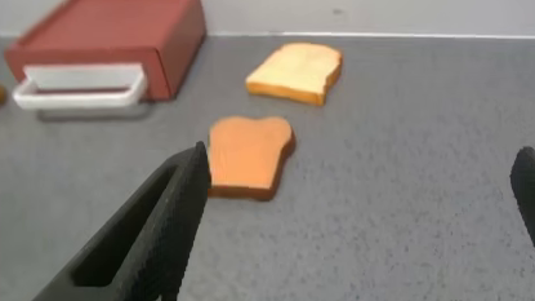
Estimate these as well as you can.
Q1. How far does the camera sit from the white handle near (54, 78)?
A1. around 53.1 centimetres

Q2. What distance separates the red box near (123, 25) from the white handle near (54, 78)?
A2. around 11.6 centimetres

Q3. What's the range from the camera to the red box near (123, 25)?
A3. around 57.7 centimetres

